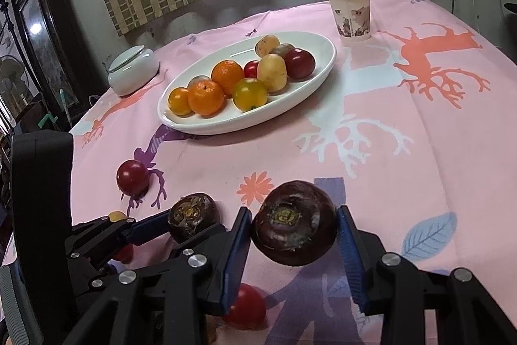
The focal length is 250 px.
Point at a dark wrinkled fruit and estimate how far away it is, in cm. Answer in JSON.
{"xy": [295, 222], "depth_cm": 10.8}
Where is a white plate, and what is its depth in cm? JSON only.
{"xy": [230, 118], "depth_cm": 22.8}
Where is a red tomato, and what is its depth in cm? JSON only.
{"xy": [248, 312], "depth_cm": 11.8}
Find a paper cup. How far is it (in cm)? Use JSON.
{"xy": [349, 2], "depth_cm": 31.6}
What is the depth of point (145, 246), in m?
0.187
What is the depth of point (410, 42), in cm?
31.2
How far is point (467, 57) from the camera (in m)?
0.250
